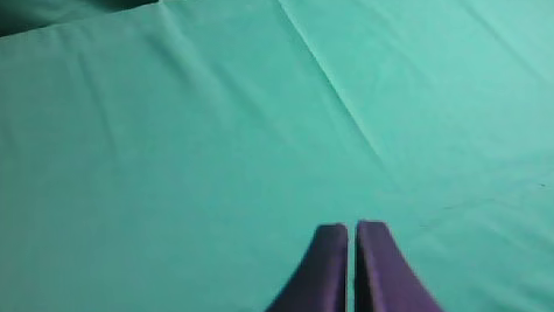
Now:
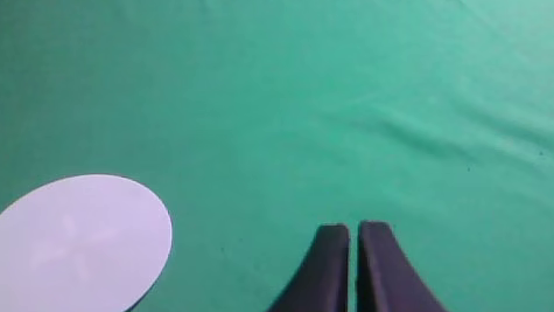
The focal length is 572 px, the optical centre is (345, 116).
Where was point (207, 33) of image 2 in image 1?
[112, 180]
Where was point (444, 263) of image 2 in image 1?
out of view
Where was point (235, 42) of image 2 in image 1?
[144, 196]
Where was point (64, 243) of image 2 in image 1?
out of view
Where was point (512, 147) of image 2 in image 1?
out of view
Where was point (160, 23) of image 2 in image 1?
[58, 161]
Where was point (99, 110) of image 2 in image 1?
out of view
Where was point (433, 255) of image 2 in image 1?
out of view
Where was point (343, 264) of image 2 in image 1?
on the gripper
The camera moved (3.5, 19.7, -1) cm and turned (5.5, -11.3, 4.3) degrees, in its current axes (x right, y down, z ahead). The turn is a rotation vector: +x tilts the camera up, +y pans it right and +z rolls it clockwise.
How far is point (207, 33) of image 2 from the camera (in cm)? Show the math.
Match in image 1: (112, 180)
Lens distortion: small
Without the rotation = (112, 180) rotated by (-5.5, 11.3, -4.3) degrees = (240, 244)
Parallax in y = 244 - 33 = 211 px
Pixels from centre = 244 - 116 = 128 px
Depth = (focal length · move down - pixels from centre · move ahead) / parallax = (572 · 19.7 - 128 · (-1)) / 211 = (11268.4 - (-128)) / 211 = 11396.4 / 211 = 54.0 cm
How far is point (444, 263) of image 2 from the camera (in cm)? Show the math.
Match in image 1: out of view, so can't triangulate
Estimated depth ≈ 35.3 cm
